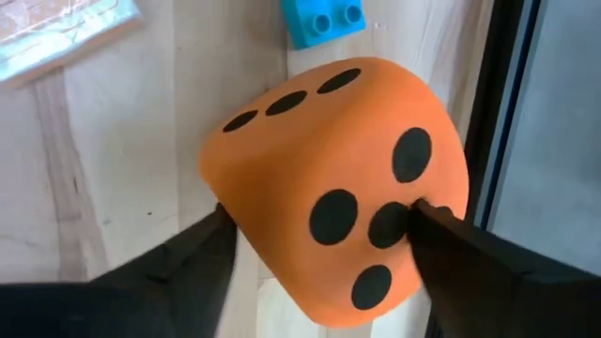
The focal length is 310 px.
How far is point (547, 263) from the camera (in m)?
0.06
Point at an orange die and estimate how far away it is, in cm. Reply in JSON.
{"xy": [343, 183], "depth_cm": 8.3}
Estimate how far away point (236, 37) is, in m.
0.13
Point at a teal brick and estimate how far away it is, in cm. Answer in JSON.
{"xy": [322, 21], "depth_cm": 12.2}
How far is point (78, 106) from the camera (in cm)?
11.9
